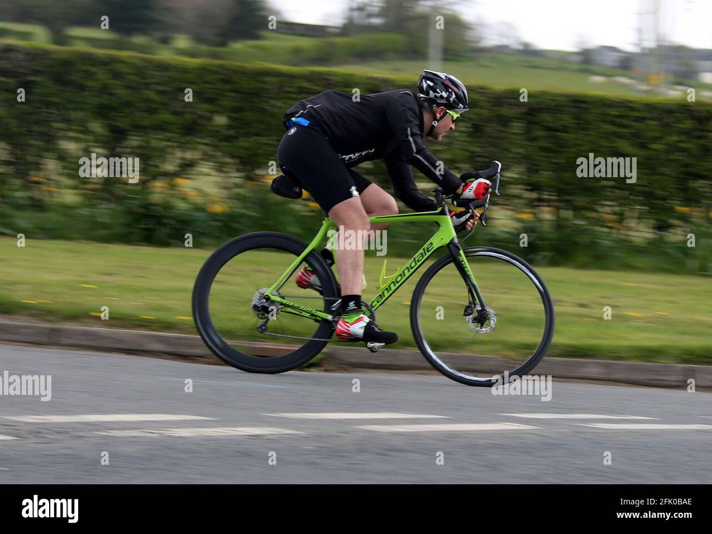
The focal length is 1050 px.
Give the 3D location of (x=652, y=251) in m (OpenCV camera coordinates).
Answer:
(3.91, -0.21, 13.85)

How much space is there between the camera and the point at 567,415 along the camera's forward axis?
6194mm

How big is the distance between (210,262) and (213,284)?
142 mm

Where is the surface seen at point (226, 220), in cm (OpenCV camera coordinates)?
(-164, -58, 1332)

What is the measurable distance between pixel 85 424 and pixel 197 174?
8.48 m

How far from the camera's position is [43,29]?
3673cm

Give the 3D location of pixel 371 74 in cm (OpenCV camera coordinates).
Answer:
(21, -254, 1386)

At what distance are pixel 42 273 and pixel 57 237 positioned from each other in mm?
2993

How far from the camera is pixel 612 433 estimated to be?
225 inches

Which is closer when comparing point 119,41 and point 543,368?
point 543,368

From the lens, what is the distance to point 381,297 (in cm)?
697

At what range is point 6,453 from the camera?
14.9ft

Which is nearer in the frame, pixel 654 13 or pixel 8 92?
pixel 8 92

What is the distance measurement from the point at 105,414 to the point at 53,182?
856 cm

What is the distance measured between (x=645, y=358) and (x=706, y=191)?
6.17 m

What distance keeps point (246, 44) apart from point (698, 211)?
27.9 m

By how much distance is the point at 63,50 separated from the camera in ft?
43.5

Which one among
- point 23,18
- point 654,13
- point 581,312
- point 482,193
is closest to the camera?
point 482,193

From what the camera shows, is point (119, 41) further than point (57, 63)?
Yes

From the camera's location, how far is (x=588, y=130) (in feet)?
44.5

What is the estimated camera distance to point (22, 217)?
13.2m

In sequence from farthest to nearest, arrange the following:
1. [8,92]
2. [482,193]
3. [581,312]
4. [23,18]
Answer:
[23,18] → [8,92] → [581,312] → [482,193]

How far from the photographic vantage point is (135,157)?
13.2 m
